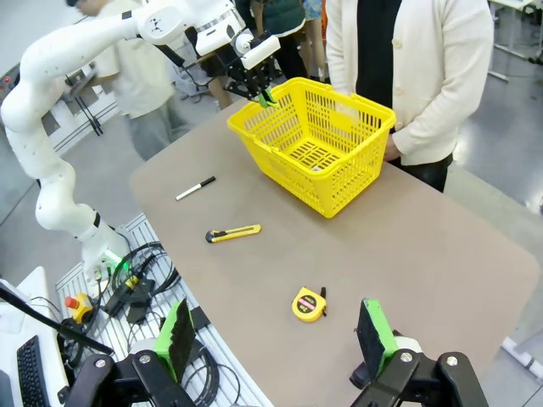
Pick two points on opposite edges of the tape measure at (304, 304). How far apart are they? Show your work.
True size: about 6.6 cm
Edges: (292, 304), (326, 304)
Size in the image = 326 - 292 = 34 px
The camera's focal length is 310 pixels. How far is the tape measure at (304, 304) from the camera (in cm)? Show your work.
Depth = focal length * true size / size in the image = 310 * 6.6 / 34 = 60.2 cm
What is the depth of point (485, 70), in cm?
51.9
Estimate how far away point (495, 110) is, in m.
2.062
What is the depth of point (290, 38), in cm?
195.0
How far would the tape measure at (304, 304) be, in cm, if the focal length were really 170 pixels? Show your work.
Depth = focal length * true size / size in the image = 170 * 6.6 / 34 = 33.0 cm
